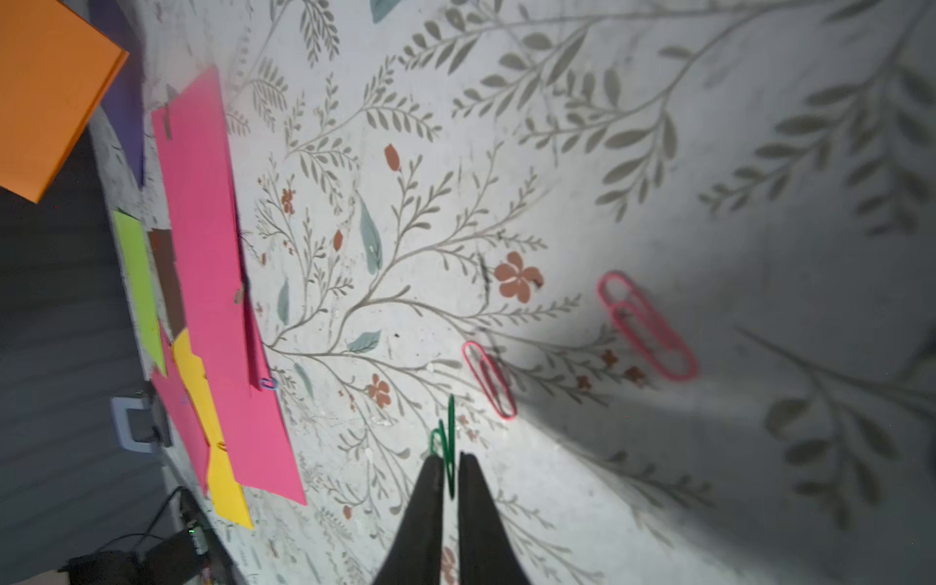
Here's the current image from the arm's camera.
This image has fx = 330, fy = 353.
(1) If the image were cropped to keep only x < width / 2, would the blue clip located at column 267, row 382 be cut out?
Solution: no
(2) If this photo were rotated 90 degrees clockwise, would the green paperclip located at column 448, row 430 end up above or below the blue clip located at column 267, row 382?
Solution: below
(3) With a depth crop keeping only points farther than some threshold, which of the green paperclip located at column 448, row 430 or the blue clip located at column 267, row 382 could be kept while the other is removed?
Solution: the blue clip
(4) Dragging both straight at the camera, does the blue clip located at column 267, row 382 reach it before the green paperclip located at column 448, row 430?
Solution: no
